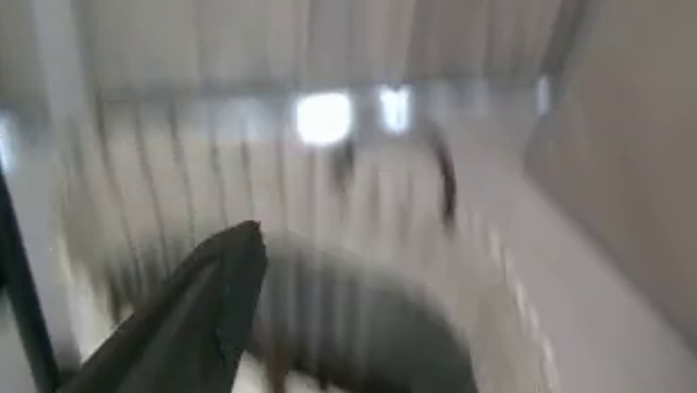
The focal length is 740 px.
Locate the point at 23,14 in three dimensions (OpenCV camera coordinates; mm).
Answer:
(-543, -307, 1401)

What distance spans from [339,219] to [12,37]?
2.828 ft

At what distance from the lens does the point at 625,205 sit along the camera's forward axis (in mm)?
1365

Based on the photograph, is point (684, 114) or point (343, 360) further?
point (684, 114)

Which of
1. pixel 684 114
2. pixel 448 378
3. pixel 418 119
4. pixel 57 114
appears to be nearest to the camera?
pixel 448 378

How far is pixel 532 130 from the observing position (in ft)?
5.751

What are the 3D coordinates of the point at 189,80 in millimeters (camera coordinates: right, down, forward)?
(-312, -232, 1600)

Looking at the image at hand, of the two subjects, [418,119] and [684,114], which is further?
[418,119]

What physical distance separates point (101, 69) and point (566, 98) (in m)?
0.909

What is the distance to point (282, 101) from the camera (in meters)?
1.682

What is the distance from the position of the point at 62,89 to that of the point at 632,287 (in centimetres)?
110.9

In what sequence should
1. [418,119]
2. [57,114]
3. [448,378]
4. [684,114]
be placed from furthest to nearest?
[418,119] > [57,114] > [684,114] > [448,378]

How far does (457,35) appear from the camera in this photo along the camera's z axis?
175.9cm

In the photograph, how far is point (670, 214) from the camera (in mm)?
1267

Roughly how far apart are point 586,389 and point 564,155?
1.841 feet

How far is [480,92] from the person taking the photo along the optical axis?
6.054 ft

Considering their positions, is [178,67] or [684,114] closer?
[684,114]

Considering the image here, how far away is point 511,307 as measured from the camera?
674 mm

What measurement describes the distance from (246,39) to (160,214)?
0.788 metres

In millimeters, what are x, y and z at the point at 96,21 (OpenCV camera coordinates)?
(-440, -310, 1447)

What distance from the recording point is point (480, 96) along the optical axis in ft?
6.008

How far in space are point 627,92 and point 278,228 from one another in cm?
80.6

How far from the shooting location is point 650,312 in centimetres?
129.4
